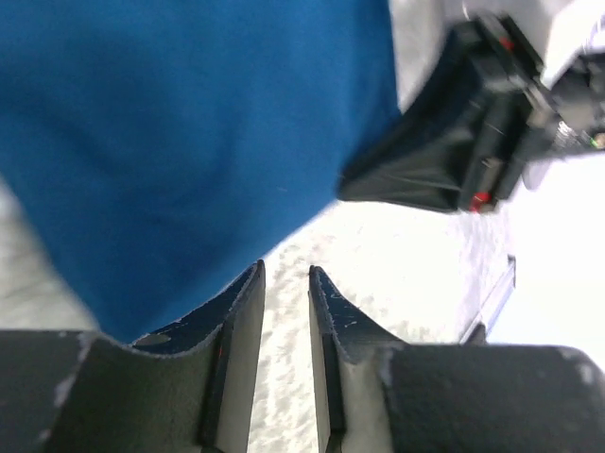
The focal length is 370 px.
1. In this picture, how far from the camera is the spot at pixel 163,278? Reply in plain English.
The camera is separated from the spot at pixel 163,278 by 181 mm.
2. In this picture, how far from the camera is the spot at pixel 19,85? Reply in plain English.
The camera is separated from the spot at pixel 19,85 by 131 mm.
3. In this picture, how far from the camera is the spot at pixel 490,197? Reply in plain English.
The camera is separated from the spot at pixel 490,197 by 222 mm.
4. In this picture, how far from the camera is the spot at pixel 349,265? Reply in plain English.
The camera is separated from the spot at pixel 349,265 by 322 mm.
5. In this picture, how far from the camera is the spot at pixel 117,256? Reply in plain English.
The camera is separated from the spot at pixel 117,256 by 167 mm.
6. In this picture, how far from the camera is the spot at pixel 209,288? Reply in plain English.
The camera is separated from the spot at pixel 209,288 by 200 mm.
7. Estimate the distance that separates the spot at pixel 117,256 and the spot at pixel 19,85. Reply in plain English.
The 3D distance between the spot at pixel 117,256 and the spot at pixel 19,85 comes to 75 mm.
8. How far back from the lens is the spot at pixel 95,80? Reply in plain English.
The depth of the spot at pixel 95,80 is 148 mm.
